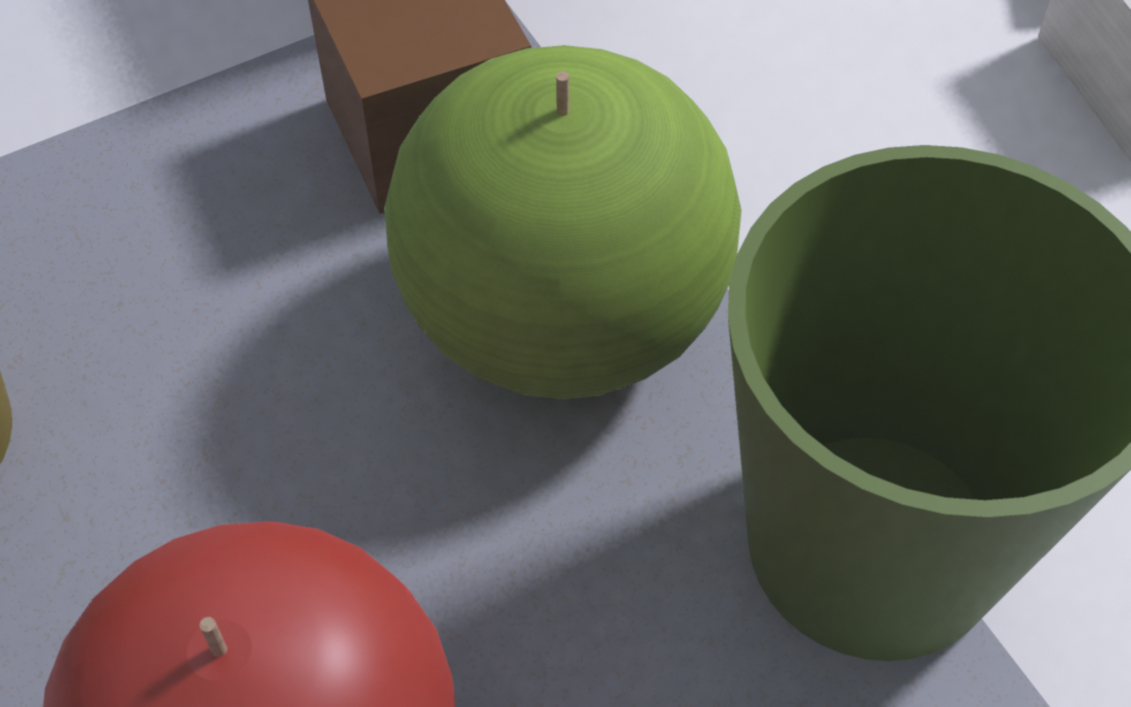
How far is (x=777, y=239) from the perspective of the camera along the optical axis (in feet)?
0.95

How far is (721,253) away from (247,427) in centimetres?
11.6

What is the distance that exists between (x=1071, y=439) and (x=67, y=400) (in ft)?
0.73

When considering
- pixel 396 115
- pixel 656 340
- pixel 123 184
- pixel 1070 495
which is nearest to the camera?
pixel 1070 495

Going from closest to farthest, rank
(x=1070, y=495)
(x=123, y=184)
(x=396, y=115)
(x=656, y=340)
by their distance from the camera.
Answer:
(x=1070, y=495) < (x=656, y=340) < (x=396, y=115) < (x=123, y=184)

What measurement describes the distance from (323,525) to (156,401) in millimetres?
52

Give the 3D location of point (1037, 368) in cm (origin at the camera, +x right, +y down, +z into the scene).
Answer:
(9.4, 0.3, 31.5)

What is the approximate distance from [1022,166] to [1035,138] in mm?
126

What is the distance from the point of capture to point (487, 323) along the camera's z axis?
0.32 meters

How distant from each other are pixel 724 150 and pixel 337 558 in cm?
12.4

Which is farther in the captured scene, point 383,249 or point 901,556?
point 383,249

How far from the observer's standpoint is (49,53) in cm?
42.9

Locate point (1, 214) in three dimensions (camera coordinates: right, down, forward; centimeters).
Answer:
(-14.1, -3.5, 39.7)

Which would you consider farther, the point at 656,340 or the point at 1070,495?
the point at 656,340

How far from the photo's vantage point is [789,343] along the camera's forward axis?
31.9cm

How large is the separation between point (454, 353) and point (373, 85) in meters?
0.07

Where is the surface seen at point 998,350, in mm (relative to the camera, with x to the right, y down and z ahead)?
(88, -1, 322)

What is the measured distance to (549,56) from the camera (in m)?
0.33

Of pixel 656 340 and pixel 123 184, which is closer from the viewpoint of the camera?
pixel 656 340

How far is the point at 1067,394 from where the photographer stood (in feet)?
1.01

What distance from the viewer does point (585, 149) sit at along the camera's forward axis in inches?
12.43

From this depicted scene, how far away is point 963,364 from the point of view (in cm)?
33.1

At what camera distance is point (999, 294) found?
313mm
